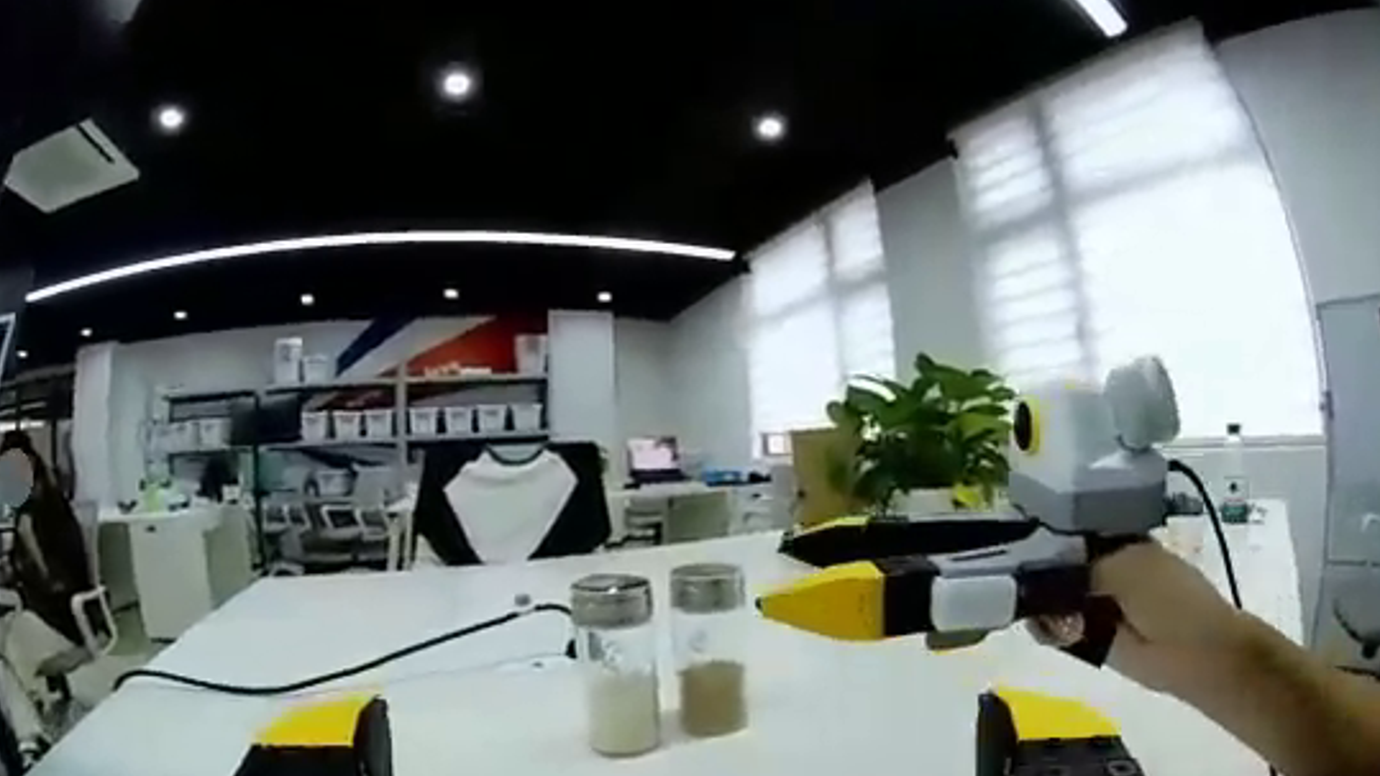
Side to side, the width of the seasoning bottle near (707, 592) is about 4.9 cm.
Between the seasoning bottle near (707, 592) and the potted plant near (930, 434), the one that comes first in depth is the seasoning bottle.
